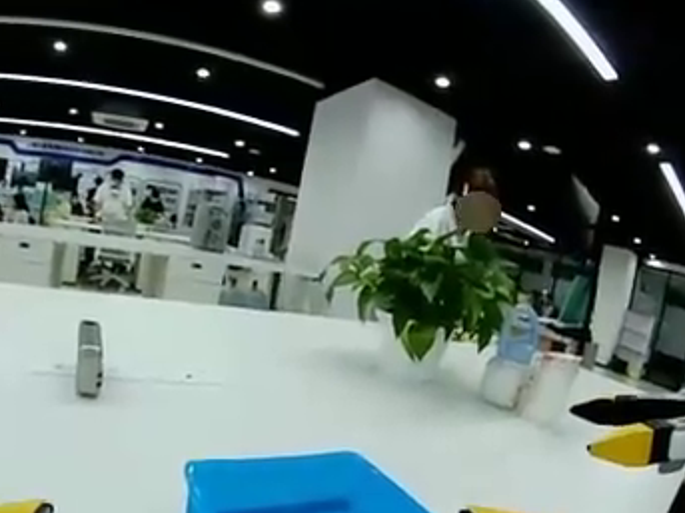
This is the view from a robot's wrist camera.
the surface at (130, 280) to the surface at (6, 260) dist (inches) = 92.8
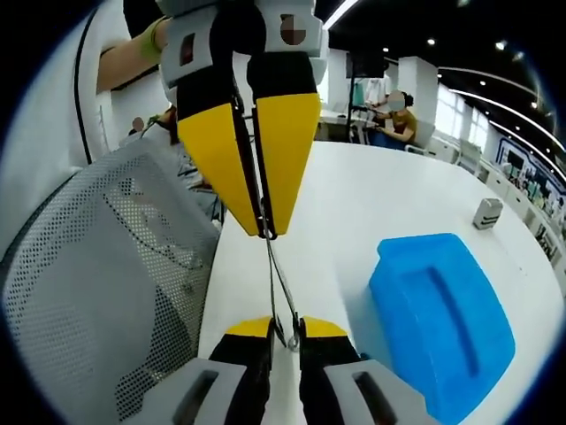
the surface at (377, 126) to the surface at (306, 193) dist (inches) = 78.3
